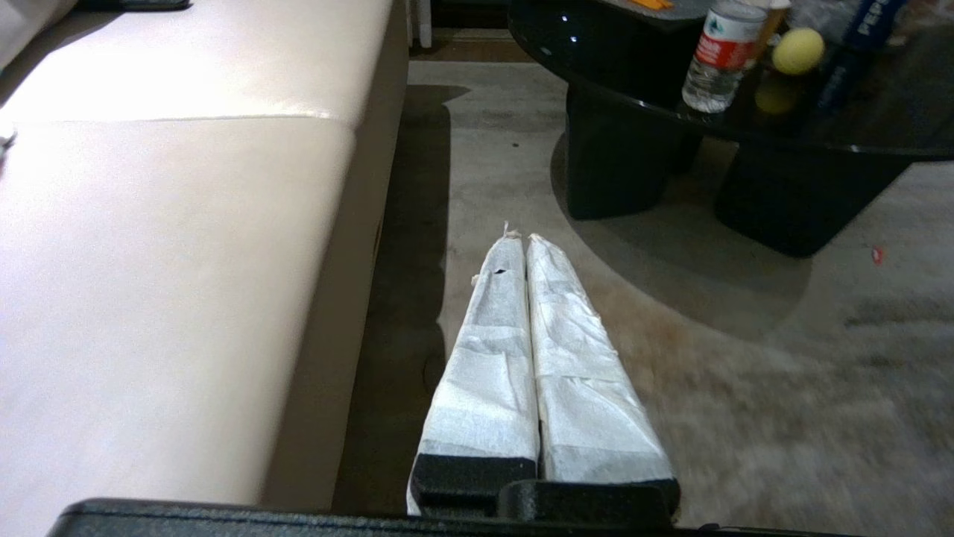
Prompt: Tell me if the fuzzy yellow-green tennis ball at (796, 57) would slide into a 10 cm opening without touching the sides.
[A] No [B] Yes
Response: B

